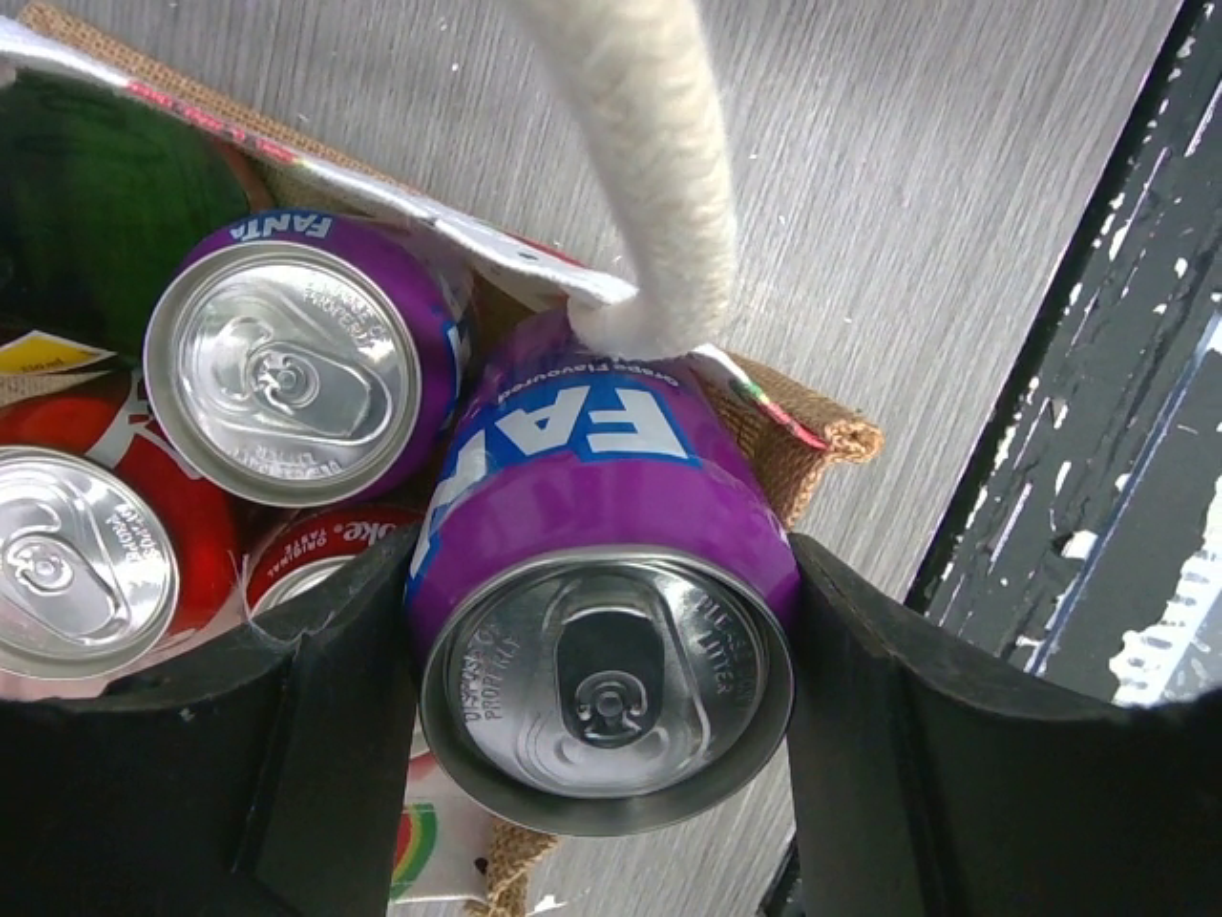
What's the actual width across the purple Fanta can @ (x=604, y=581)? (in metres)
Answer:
About 0.058 metres across.
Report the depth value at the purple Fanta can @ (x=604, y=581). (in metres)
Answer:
Maybe 0.102 metres.
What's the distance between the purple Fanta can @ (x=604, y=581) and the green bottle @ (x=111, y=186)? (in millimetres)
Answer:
Approximately 139 millimetres.
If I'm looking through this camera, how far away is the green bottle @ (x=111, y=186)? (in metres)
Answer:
Roughly 0.155 metres from the viewpoint.
